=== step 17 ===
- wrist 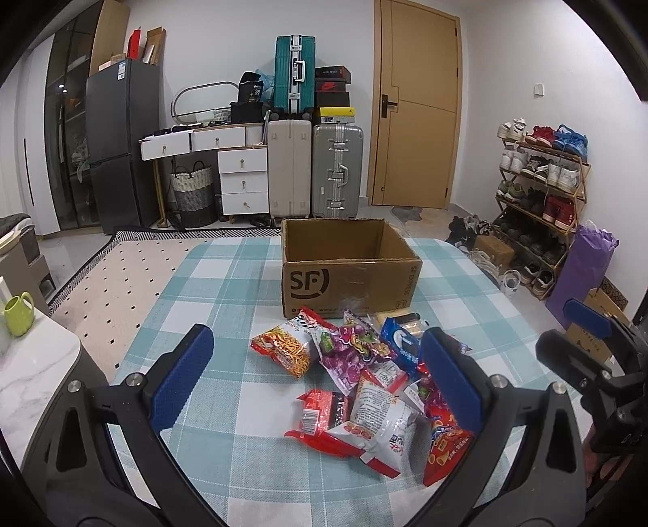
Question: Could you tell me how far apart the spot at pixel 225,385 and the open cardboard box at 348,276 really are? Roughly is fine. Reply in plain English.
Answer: A string stretched from the spot at pixel 225,385 to the open cardboard box at 348,276 would measure 24 centimeters.

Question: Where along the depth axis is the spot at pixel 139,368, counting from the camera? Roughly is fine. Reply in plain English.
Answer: The estimated depth of the spot at pixel 139,368 from the camera is 27 centimeters.

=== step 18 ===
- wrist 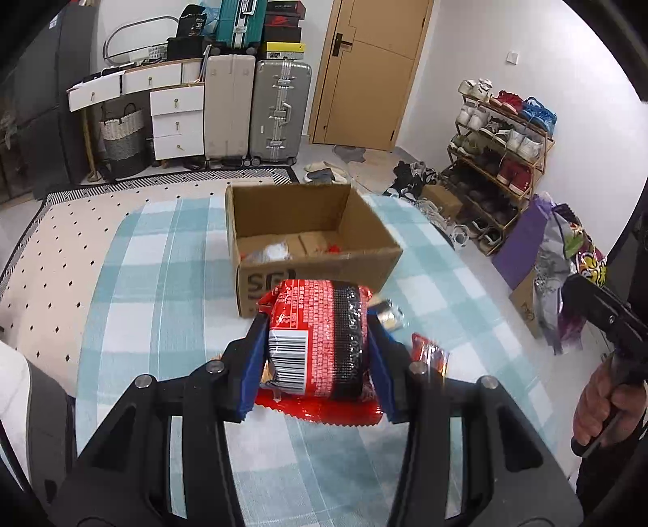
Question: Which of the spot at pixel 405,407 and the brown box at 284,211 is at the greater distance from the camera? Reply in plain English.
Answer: Of the spot at pixel 405,407 and the brown box at 284,211, the more remote from the camera is the brown box at 284,211.

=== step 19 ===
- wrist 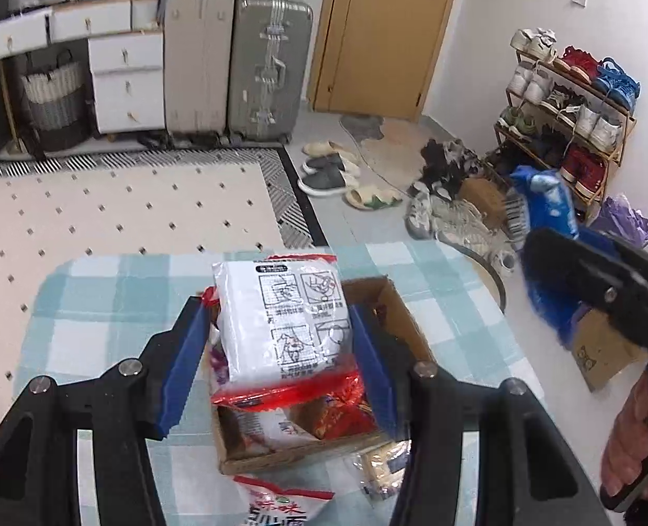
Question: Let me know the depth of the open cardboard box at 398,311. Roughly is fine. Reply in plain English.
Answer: The distance from the camera to the open cardboard box at 398,311 is 35 centimeters.

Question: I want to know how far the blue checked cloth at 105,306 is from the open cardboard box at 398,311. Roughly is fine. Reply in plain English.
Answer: A straight line from the blue checked cloth at 105,306 to the open cardboard box at 398,311 would be 37 centimeters long.

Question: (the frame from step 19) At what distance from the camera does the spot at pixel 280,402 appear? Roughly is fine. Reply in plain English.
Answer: From where the picture was taken, the spot at pixel 280,402 is about 12 centimeters away.

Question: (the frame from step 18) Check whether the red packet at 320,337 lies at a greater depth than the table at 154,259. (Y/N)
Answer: N

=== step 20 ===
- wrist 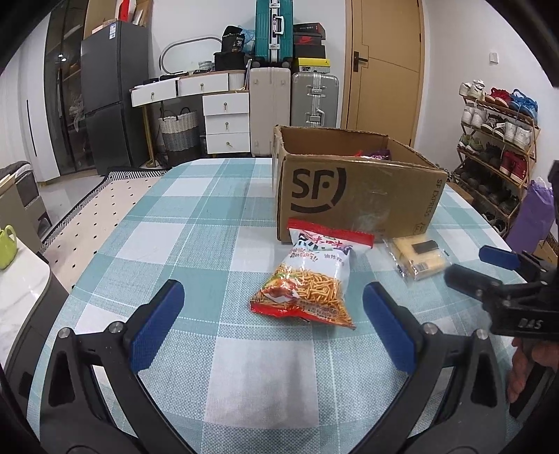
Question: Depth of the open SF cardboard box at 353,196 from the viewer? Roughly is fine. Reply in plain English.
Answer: The estimated depth of the open SF cardboard box at 353,196 from the camera is 22 centimeters.

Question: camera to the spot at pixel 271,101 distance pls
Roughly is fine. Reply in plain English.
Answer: The depth of the spot at pixel 271,101 is 144 centimeters.

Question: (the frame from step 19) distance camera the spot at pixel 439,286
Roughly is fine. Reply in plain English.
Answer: Looking through the camera, the spot at pixel 439,286 is about 54 centimeters away.

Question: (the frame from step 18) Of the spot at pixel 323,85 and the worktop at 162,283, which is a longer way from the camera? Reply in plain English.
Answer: Of the spot at pixel 323,85 and the worktop at 162,283, the one farther from the camera is the spot at pixel 323,85.

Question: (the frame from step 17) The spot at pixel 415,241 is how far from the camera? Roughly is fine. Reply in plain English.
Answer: The spot at pixel 415,241 lies at roughly 69 centimeters from the camera.

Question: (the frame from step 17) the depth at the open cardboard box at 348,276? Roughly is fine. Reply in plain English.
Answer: The open cardboard box at 348,276 lies at roughly 37 centimeters from the camera.

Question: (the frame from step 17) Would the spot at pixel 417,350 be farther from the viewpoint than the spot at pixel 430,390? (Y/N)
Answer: Y

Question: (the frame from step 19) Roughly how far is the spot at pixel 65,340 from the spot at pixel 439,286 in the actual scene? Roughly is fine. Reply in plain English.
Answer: distance from the spot at pixel 65,340 to the spot at pixel 439,286 is roughly 58 centimeters

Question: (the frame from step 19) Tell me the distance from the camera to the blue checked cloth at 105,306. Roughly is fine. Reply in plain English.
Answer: The blue checked cloth at 105,306 appears at a camera distance of 36 centimeters.

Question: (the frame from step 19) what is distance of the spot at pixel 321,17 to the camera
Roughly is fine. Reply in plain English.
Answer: The spot at pixel 321,17 appears at a camera distance of 158 centimeters.

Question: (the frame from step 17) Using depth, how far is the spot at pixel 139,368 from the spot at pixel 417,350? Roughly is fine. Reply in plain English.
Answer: The Euclidean distance from the spot at pixel 139,368 to the spot at pixel 417,350 measures 41 centimeters.

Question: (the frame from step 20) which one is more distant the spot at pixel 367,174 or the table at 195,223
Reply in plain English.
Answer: Comparing how far the spot at pixel 367,174 and the table at 195,223 are from the camera, the farther is the table at 195,223.

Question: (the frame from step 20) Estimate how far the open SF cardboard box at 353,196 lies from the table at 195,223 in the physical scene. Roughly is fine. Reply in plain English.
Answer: Measured point to point, the table at 195,223 and the open SF cardboard box at 353,196 are 21 centimeters apart.

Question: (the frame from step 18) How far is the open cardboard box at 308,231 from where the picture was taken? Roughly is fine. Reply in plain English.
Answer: The depth at the open cardboard box at 308,231 is 44 centimeters.

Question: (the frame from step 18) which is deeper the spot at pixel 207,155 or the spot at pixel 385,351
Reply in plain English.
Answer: In terms of distance to the camera, between the spot at pixel 207,155 and the spot at pixel 385,351 the larger belongs to the spot at pixel 207,155.

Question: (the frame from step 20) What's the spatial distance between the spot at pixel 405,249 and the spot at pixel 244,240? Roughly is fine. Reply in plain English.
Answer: The straight-line distance between the spot at pixel 405,249 and the spot at pixel 244,240 is 20 centimeters.

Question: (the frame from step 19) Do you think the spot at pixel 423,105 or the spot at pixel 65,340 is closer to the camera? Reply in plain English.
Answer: Of the spot at pixel 423,105 and the spot at pixel 65,340, the camera is closer to the spot at pixel 65,340.

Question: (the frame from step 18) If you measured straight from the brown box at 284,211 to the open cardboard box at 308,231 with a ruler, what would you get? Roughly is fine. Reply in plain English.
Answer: Going straight from the brown box at 284,211 to the open cardboard box at 308,231 covers 6 centimeters.

